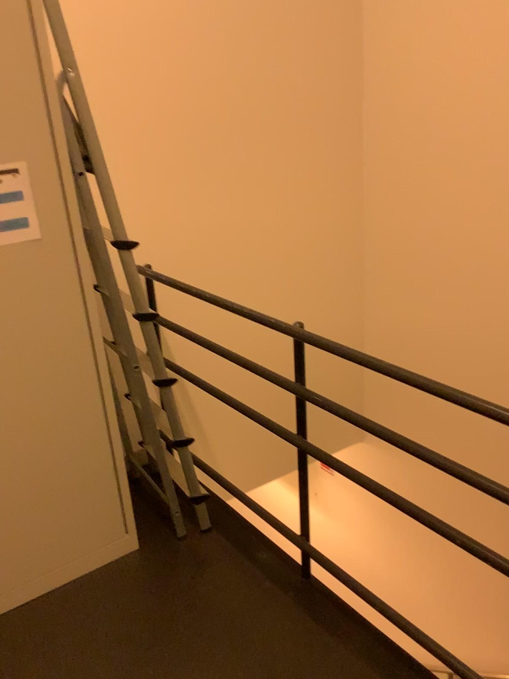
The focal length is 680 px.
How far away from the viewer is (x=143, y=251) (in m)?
2.73

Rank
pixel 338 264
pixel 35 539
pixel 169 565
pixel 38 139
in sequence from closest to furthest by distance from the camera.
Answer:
pixel 38 139 < pixel 35 539 < pixel 169 565 < pixel 338 264

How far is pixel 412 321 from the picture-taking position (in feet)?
10.6

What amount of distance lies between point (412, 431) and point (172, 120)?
5.97ft

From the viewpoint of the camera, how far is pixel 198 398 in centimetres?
309

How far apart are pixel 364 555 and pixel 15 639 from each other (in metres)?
2.38

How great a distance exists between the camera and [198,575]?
7.48 feet

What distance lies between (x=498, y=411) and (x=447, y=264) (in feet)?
5.51

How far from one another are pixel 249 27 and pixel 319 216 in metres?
0.88

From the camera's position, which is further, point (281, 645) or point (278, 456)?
point (278, 456)

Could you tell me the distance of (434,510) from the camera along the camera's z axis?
310 centimetres

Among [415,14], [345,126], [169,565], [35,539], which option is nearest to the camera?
[35,539]

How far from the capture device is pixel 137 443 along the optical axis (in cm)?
250

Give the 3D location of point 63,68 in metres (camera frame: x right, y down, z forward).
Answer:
(-0.53, -0.75, 1.89)

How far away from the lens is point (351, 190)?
10.8ft

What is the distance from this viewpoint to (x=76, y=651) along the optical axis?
199cm

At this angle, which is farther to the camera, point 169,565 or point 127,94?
point 127,94

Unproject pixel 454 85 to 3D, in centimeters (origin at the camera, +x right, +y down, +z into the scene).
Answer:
(79, -100, 272)

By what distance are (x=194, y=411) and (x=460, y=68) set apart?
182cm

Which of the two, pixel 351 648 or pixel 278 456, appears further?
pixel 278 456

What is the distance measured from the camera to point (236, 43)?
272 cm

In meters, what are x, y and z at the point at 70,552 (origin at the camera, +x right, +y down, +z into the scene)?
(-0.62, 0.72, 2.28)

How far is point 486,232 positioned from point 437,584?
189cm
